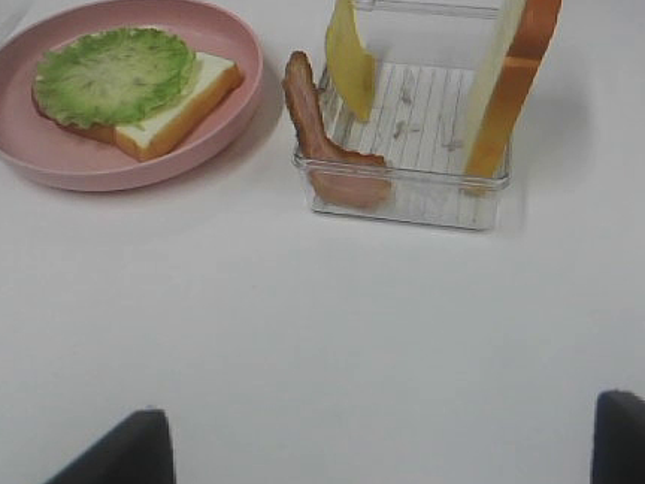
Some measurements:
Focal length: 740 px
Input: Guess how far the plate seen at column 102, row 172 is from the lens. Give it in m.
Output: The plate seen at column 102, row 172 sits about 0.485 m away.
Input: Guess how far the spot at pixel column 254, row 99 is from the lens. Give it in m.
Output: The spot at pixel column 254, row 99 sits about 0.534 m away.
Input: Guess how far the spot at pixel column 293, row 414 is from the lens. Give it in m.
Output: The spot at pixel column 293, row 414 sits about 0.394 m away.
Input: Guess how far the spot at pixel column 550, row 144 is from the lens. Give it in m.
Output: The spot at pixel column 550, row 144 sits about 0.522 m away.
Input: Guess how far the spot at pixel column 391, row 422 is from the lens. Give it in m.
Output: The spot at pixel column 391, row 422 sits about 0.387 m away.
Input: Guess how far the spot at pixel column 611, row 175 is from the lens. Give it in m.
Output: The spot at pixel column 611, row 175 sits about 0.499 m away.
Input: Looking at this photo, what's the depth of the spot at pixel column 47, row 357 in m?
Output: Close to 0.429 m.
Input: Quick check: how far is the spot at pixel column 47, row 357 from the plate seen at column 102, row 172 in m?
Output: It comes to 0.123 m.
